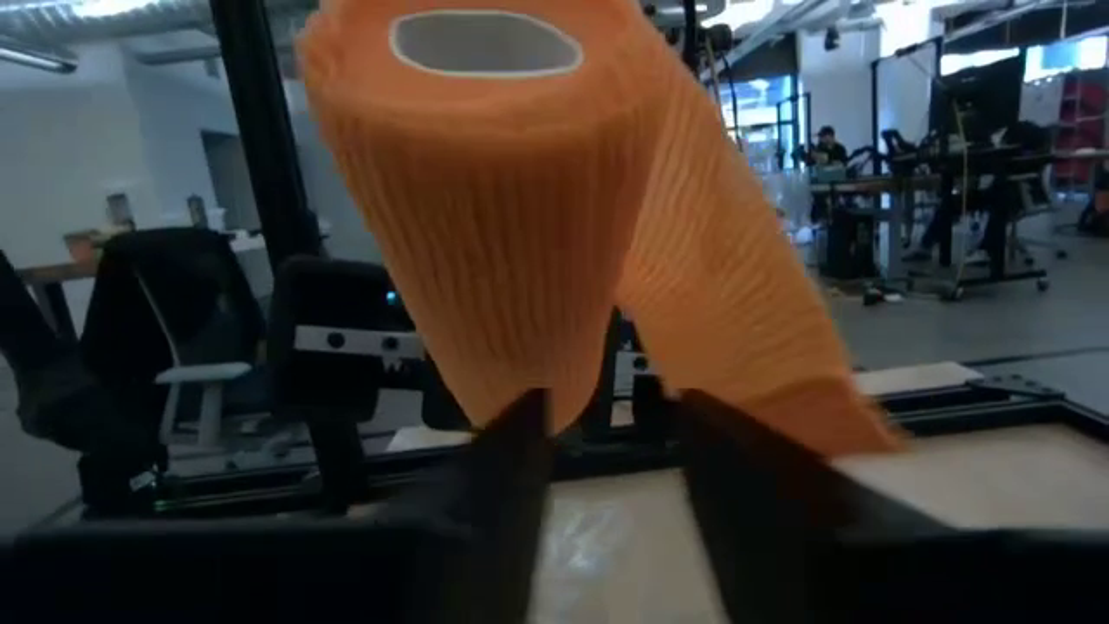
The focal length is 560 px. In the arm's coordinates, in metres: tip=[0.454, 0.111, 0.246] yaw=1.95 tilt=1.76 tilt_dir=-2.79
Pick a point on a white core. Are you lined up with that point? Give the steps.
White core: pixel (486, 42)
Where the gripper would land if it went straight down: (613, 409)
Error right in the picture ≈ -0.012 m
Error up in the picture ≈ -0.022 m, ignoring height (the point only appears above the landing spot because of the viewpoint)
Picture right, in the arm's axes = (cos(yaw), sin(yaw)) = (cos(1.95), sin(1.95)) = (-0.370, 0.929)
Picture up, in the arm's axes = (-sin(yaw), cos(yaw)) = (-0.929, -0.370)
Move = error right × picture right + error up × picture up = -0.012 × (-0.370, 0.929) + (-0.022) × (-0.929, -0.370) = (0.025, -0.003) m
Target = tip + move = (0.454, 0.111) + (0.025, -0.003) = (0.479, 0.108) m
Distance to move = √(0.025² + (-0.003)²) = 0.025 m
Lined up (within 0.02 m)? 0.025 ≥ 0.02, so no
